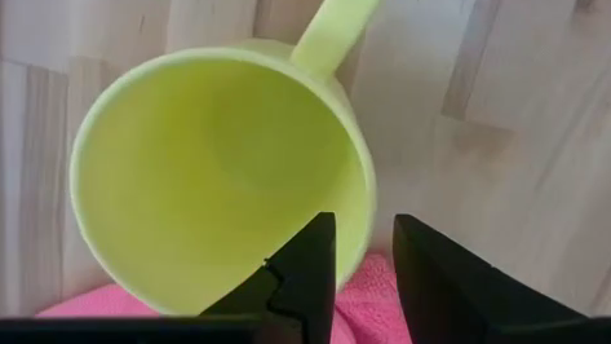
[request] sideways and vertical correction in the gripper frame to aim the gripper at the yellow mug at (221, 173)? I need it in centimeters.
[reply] It's 6.3 cm to the left and 2.3 cm down in the gripper's frame.
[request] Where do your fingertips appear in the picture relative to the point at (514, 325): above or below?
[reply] The fingertips appear above the point at (514, 325) in the picture.
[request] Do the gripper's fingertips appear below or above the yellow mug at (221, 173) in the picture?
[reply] The gripper's fingertips appear below the yellow mug at (221, 173) in the picture.
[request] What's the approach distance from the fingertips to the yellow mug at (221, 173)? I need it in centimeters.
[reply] 9.5 cm or so.
